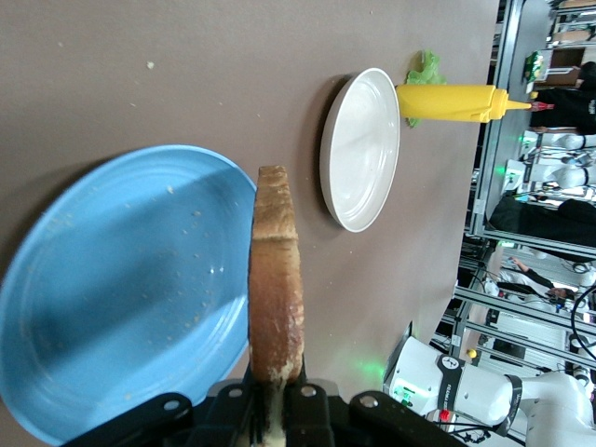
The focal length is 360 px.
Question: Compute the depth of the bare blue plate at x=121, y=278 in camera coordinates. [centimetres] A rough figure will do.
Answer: 23 cm from the camera.

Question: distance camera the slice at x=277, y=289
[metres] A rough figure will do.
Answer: 0.11 m.

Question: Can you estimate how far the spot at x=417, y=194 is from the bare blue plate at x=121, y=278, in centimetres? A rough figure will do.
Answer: 69 cm

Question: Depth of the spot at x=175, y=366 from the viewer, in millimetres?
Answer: 277 mm, roughly.

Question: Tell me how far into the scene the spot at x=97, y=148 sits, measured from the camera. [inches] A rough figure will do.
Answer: About 8 in from the camera.

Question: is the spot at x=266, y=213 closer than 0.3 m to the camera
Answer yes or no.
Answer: yes

